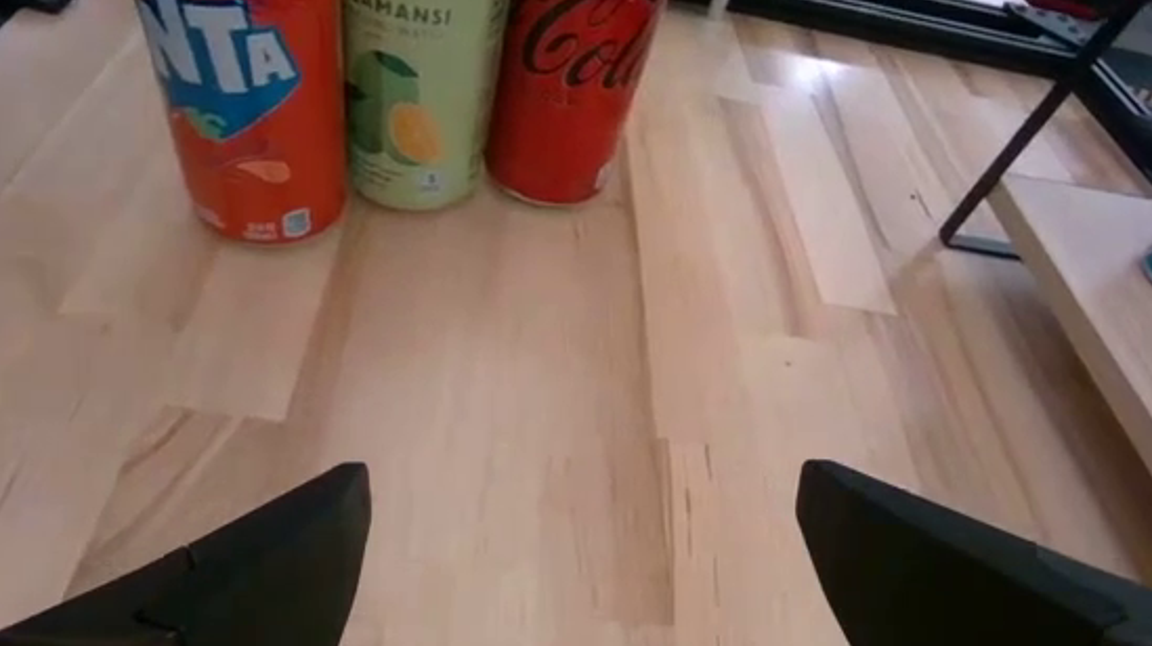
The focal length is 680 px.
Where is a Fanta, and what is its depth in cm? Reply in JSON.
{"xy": [246, 40], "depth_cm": 21.4}
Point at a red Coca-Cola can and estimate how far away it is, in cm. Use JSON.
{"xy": [582, 28], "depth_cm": 26.4}
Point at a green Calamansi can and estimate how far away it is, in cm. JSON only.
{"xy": [422, 30], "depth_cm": 24.6}
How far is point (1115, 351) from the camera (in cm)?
28.2
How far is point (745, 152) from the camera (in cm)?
40.5
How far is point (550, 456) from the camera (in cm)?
25.4
